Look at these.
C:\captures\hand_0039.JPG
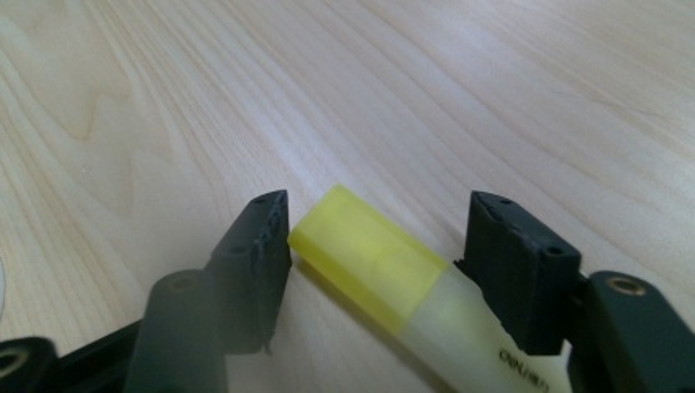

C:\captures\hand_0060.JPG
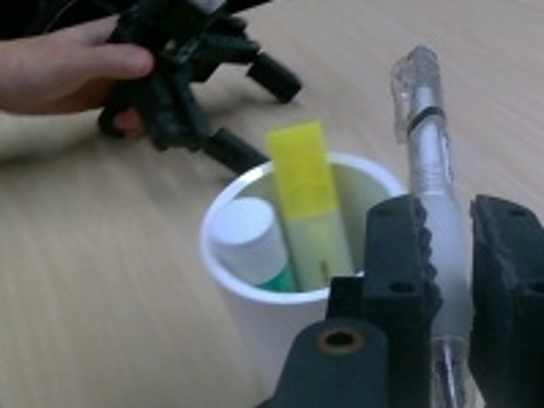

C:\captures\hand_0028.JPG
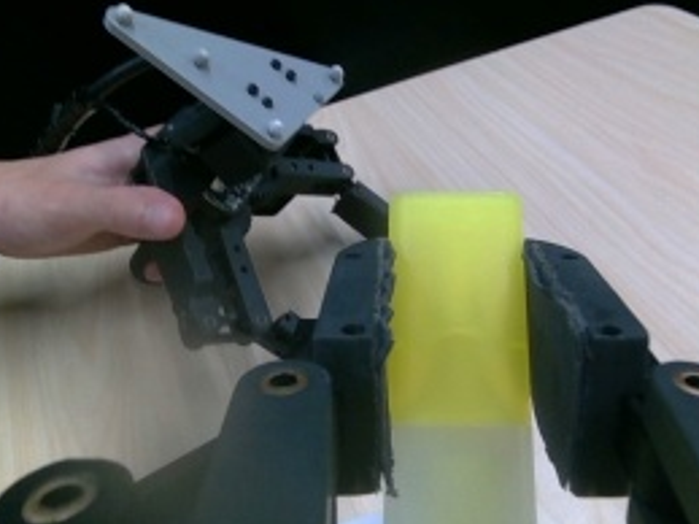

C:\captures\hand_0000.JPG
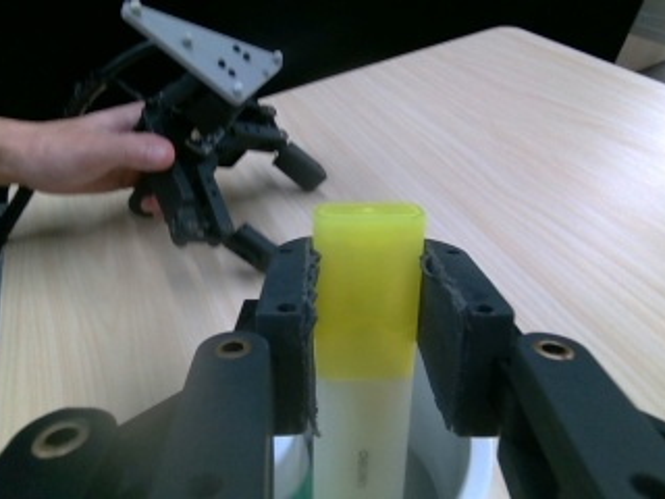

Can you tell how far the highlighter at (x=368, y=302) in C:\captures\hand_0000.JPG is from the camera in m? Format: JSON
{"answer_m": 0.100}

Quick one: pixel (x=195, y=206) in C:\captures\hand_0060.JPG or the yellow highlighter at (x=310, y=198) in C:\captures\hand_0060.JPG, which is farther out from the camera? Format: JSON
{"answer": "pixel (x=195, y=206) in C:\\captures\\hand_0060.JPG"}

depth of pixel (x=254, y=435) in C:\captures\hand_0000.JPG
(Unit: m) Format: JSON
{"answer_m": 0.053}

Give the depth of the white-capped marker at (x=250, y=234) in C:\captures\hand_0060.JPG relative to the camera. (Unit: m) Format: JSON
{"answer_m": 0.231}

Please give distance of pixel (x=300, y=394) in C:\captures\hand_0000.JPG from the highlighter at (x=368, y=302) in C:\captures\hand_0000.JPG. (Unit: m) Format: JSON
{"answer_m": 0.030}

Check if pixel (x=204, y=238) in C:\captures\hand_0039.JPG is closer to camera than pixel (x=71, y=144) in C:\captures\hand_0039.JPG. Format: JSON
{"answer": true}

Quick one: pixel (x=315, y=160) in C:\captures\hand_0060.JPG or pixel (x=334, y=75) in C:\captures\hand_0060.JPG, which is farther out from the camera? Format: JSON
{"answer": "pixel (x=334, y=75) in C:\\captures\\hand_0060.JPG"}

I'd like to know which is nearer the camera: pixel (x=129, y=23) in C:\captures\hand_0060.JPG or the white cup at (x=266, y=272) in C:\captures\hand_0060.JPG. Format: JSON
{"answer": "white cup at (x=266, y=272) in C:\\captures\\hand_0060.JPG"}

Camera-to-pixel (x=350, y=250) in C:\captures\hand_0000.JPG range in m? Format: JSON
{"answer_m": 0.097}

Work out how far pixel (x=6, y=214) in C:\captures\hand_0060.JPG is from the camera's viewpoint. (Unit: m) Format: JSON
{"answer_m": 0.449}

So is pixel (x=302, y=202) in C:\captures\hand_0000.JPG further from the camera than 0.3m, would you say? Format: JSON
{"answer": true}

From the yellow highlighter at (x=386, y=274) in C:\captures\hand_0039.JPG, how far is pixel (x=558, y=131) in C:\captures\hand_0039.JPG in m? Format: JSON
{"answer_m": 0.090}

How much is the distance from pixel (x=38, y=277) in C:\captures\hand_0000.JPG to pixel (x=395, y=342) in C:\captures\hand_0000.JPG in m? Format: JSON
{"answer_m": 0.317}

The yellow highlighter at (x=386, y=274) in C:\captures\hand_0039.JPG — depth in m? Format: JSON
{"answer_m": 0.099}

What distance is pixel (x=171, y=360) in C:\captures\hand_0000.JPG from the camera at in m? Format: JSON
{"answer_m": 0.263}

